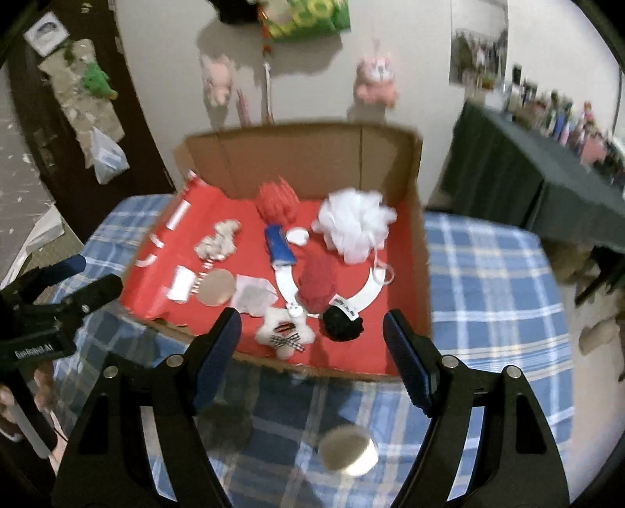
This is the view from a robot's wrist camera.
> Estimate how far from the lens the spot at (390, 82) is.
0.796 meters
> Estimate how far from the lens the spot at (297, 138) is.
0.311 meters
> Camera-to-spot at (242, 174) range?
0.375 meters
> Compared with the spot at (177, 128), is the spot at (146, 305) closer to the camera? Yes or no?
yes
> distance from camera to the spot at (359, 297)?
0.273 meters
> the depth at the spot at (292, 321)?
0.248 meters
